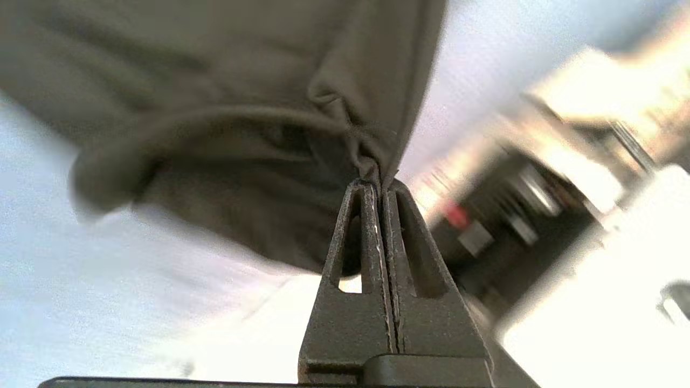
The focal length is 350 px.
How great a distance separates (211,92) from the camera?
0.518 feet

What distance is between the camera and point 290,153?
166 millimetres

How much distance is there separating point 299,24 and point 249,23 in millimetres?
23

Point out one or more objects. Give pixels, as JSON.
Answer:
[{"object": "garment", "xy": [243, 135]}]

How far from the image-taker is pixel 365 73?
0.512 ft

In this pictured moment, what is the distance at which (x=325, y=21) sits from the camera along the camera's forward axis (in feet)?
0.533

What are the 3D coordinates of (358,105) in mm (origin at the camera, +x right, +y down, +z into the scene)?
(5, -40, 149)

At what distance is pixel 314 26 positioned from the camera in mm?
160

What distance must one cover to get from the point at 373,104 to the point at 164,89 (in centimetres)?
9.9

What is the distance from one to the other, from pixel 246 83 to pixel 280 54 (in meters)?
0.020

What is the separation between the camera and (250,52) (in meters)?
0.156

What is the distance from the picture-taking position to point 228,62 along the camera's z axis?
0.156 metres

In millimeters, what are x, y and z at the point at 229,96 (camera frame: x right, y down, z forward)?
(-52, -46, 156)

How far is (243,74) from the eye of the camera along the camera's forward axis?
15.4 centimetres
